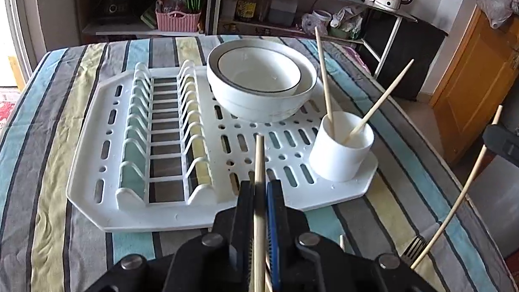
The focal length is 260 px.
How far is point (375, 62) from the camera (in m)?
1.510
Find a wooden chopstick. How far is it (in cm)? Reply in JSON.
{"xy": [350, 136], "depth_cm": 31.2}
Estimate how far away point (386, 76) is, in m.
1.811
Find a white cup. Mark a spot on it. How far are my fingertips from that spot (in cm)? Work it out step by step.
Where the fingertips would meet: pixel (258, 188), depth ≈ 13.1 cm
White cup: pixel (334, 161), depth ≈ 29.0 cm
Ahead = object depth - fingertip depth = 29.0 - 13.1 = 15.9 cm
Right of the fingertips ≈ 8.8 cm
Down from the fingertips ≈ 1.2 cm
Straight-line distance = √(ahead² + right² + down²) = √(15.9² + 8.8² + 1.2²) = 18.2 cm
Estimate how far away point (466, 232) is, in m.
0.278
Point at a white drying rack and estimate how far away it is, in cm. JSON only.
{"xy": [162, 158], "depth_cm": 30.0}
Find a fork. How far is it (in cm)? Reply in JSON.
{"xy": [416, 247], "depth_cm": 25.9}
